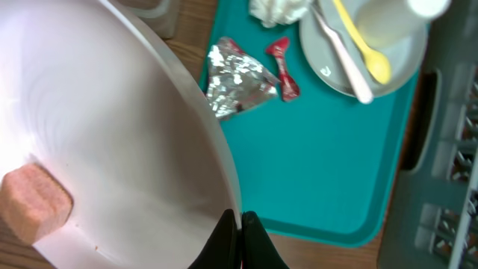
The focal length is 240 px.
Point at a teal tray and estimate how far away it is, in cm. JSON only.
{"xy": [314, 145], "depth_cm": 35.6}
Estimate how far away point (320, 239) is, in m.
0.34
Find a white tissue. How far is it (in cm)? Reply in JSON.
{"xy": [276, 11], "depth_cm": 30.6}
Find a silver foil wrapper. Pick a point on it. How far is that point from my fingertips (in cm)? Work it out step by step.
Where the fingertips would meet: pixel (237, 221), depth ≈ 9.5 cm
Silver foil wrapper: pixel (243, 82), depth ≈ 32.6 cm
Forward = object depth − fingertip depth = 32.6 − 9.5 = 23.1 cm
Right of the fingertips ≈ 0.6 cm
Down from the fingertips ≈ -10.5 cm
Straight-line distance = √(forward² + right² + down²) = √(23.1² + 0.6² + (-10.5)²) = 25.4 cm
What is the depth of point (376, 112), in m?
0.36
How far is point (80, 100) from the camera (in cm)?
10.2
